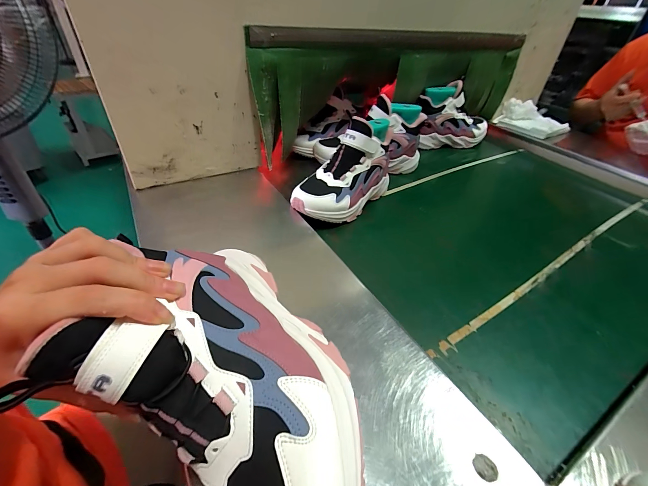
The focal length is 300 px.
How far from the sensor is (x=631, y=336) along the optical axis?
386mm

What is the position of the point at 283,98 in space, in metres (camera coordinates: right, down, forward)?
(-0.080, -0.281, 0.588)

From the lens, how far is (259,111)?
21.54 inches

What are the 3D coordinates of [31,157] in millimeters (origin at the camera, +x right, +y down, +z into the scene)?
(-1693, -497, 1751)

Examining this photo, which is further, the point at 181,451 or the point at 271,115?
the point at 271,115

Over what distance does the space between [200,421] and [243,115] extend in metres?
0.517

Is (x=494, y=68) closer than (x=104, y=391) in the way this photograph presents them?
No

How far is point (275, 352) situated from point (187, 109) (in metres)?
0.460

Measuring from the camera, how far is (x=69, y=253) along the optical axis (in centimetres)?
19.0

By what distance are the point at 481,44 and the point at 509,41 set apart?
0.127 metres

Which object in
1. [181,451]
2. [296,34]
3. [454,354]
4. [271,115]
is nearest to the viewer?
[181,451]

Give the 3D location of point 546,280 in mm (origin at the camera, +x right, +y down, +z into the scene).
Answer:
(341, 57, 462)

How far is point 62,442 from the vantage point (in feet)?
1.009

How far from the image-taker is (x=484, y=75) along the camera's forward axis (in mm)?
833

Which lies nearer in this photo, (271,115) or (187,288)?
(187,288)

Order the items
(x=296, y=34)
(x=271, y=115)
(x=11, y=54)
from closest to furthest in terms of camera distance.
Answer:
(x=296, y=34)
(x=271, y=115)
(x=11, y=54)

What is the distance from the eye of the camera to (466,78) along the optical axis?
79.9cm

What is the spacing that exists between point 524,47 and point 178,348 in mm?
1120

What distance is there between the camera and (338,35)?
1.873 feet

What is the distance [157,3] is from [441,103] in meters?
0.650

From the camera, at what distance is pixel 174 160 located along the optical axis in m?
0.537

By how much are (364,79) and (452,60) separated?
0.745 feet

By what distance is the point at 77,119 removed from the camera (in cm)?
204.2
